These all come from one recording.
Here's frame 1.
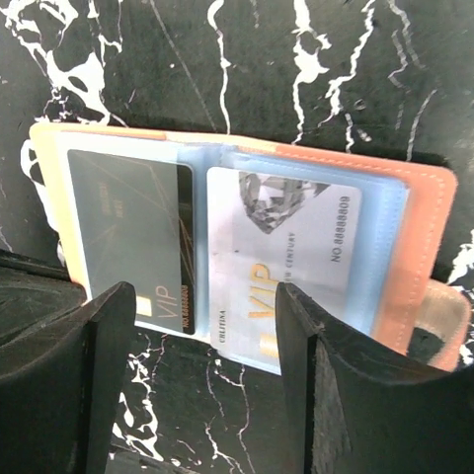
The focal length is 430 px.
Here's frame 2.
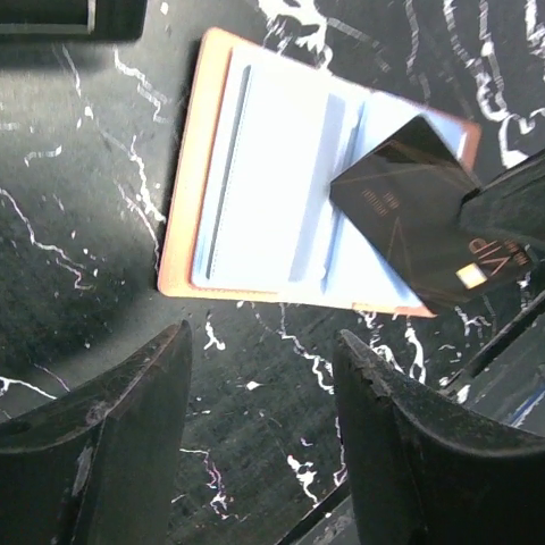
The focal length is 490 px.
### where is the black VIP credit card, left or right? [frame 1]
left

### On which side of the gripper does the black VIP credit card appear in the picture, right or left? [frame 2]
right

